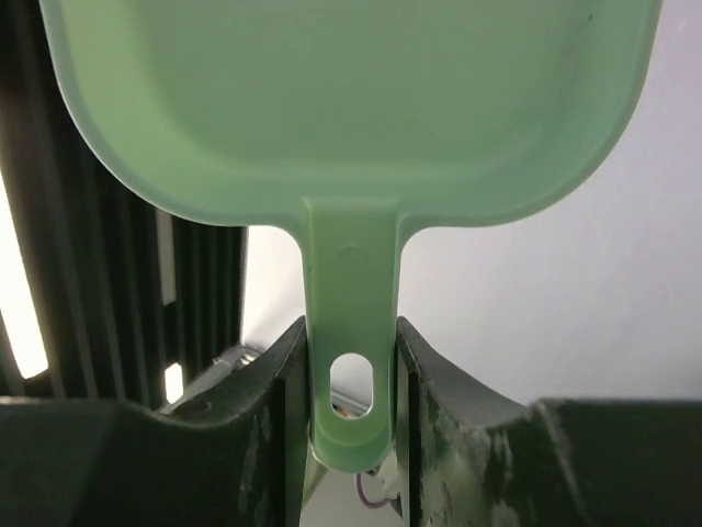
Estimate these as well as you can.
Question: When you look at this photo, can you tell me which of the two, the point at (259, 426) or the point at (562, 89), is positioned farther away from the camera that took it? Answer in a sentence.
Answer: The point at (562, 89) lies farther out.

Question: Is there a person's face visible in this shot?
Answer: No, none visible.

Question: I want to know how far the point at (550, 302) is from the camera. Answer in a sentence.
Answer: It's roughly 73.4 cm from the lens.

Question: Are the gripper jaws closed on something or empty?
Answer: They're closed around the handle of a green plastic item.

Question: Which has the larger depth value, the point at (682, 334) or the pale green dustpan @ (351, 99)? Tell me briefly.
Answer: The point at (682, 334).

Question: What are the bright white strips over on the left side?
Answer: They look like lights against a dark ribbed ceiling.

